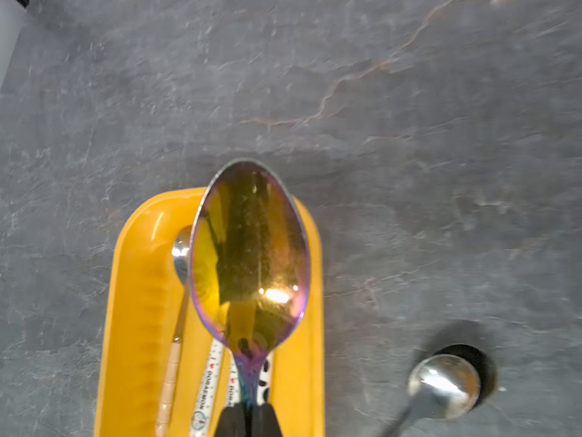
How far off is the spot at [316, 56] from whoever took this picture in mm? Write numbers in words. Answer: three hundred twenty-five millimetres
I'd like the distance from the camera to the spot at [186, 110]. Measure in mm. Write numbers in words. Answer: three hundred forty-one millimetres
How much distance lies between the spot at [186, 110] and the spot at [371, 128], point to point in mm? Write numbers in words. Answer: one hundred ninety-three millimetres
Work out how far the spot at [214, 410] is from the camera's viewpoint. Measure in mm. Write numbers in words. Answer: two hundred fifty-three millimetres
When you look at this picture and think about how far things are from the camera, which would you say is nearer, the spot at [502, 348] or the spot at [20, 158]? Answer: the spot at [502, 348]
